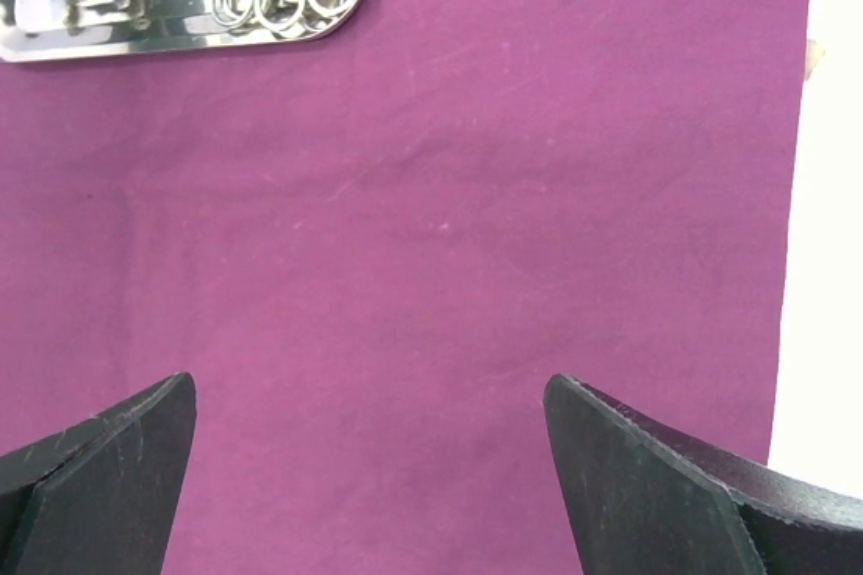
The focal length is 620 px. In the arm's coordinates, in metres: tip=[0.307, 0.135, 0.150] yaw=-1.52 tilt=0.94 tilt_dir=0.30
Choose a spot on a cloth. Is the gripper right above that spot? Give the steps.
Cloth: at (516, 180)
Going straight down, the gripper lands at: (471, 363)
Gap right in the image ≈ 0.021 m
Gap up in the image ≈ 0.080 m
Image right, in the arm's axes = (cos(yaw), sin(yaw)) = (cos(-1.52), sin(-1.52)) = (0.051, -0.999)
Image up, in the arm's axes = (-sin(yaw), cos(yaw)) = (0.999, 0.051)
Move = gap right · image right + gap up · image up = 0.021 · (0.051, -0.999) + 0.080 · (0.999, 0.051) = (0.081, -0.017) m
New position = tip + move = (0.307, 0.135) + (0.081, -0.017) = (0.388, 0.118) m
Length of the move = √(0.081² + (-0.017)²) = 0.083 m
Lined up (within 0.02 m)? 0.083 ≥ 0.02, so no
